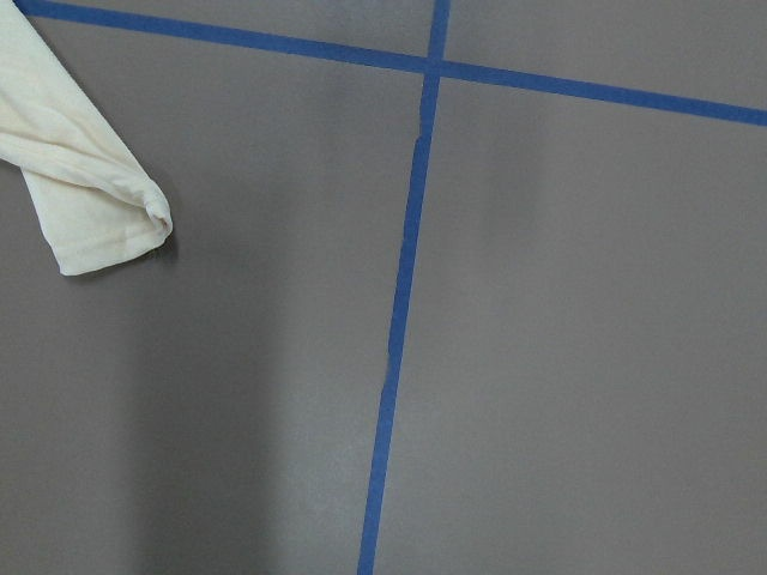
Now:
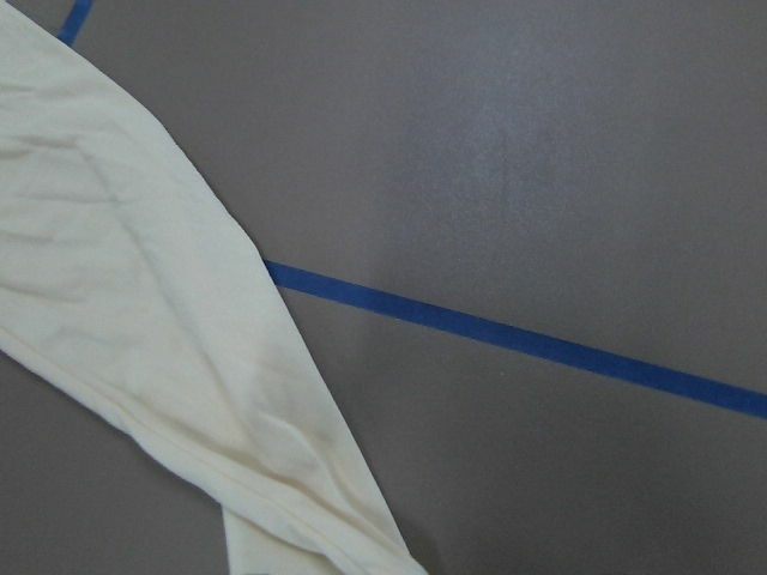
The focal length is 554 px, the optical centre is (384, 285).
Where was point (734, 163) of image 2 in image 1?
out of view
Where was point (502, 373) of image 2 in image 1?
[198, 57]
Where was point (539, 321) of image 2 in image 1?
[220, 17]
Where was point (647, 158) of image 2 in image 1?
out of view
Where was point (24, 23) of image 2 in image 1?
out of view
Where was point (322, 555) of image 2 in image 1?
[95, 187]
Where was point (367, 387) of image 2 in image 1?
[106, 79]
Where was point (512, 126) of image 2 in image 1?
out of view
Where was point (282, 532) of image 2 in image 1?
[61, 175]
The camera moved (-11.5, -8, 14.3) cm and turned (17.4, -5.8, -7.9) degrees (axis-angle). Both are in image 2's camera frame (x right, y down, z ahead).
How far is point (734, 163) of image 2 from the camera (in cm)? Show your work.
In image 1: out of view, so can't triangulate
Depth by eye: about 25.6 cm
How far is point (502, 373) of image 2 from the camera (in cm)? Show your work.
In image 1: (198, 57)
Lens distortion: small
Corrected for the turn = (198, 57) rotated by (-17.4, 5.8, 7.9) degrees = (289, 223)
Shift in x = 289 - 502 = -213 px
Pixels from centre = 289 - 384 = -95 px
Depth = (focal length * move right - pixels from centre * move ahead) / shift = (554 * (-11.5) - (-95) * 14.3) / (-213) = (-6371 - (-1358.5)) / (-213) = -5012.5 / (-213) = 23.5 cm
